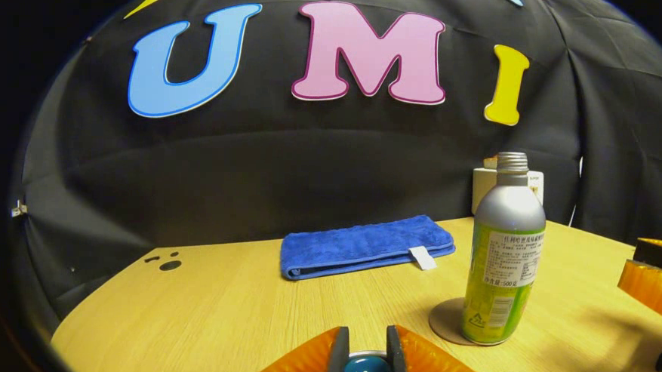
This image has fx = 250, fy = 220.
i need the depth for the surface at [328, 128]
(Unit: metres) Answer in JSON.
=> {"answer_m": 0.522}
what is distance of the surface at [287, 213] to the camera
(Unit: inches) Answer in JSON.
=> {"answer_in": 22.2}
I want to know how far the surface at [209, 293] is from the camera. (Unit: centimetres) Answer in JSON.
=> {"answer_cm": 31.3}
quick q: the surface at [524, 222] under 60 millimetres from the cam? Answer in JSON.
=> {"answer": false}
